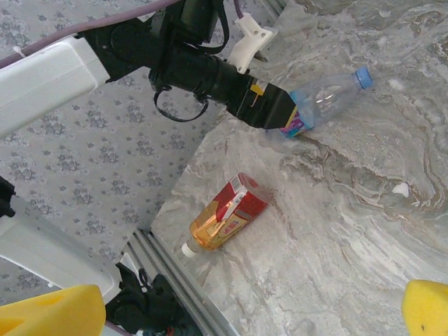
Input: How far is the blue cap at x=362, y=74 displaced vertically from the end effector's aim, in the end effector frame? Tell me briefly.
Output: Roughly 0.024 m up.
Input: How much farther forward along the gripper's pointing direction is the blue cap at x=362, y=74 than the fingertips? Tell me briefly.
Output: The blue cap at x=362, y=74: 0.410 m.
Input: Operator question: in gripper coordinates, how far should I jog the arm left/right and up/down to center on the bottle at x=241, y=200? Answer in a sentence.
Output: Shift 0.013 m left and 0.164 m down.
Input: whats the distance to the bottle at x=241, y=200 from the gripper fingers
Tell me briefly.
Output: 0.397 m in a straight line.
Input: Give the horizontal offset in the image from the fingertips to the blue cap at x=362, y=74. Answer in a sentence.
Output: My estimate is 0.169 m right.
